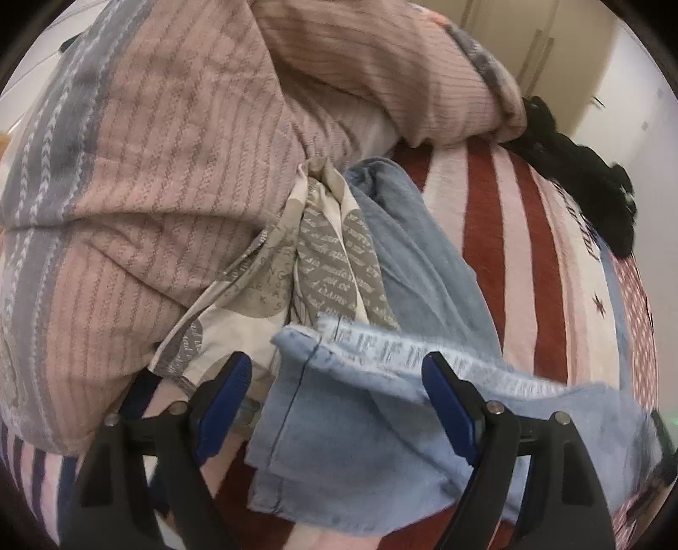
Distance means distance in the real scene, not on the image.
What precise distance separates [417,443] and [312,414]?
7.1cm

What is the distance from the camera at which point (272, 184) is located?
0.568 feet

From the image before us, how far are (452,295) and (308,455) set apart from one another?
169 millimetres

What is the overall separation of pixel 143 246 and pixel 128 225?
0.018m

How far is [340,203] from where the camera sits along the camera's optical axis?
20.9cm

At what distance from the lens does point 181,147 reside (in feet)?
0.361

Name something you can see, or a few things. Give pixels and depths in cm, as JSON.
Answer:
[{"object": "pink striped duvet", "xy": [148, 169], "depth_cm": 10.5}]

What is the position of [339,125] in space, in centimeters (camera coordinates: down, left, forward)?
(-19.1, -0.2, 26.9)

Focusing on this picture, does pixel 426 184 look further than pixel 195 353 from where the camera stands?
Yes

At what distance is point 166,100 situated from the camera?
90 mm

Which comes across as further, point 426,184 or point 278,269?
point 426,184

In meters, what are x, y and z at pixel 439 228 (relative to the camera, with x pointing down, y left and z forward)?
(-0.050, -0.090, 0.215)

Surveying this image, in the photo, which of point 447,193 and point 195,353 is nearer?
point 195,353

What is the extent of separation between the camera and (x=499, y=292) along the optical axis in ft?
0.981

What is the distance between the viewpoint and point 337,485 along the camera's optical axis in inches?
5.08

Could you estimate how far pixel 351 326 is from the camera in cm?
17.0

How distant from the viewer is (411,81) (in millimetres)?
223

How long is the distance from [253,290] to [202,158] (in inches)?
4.41
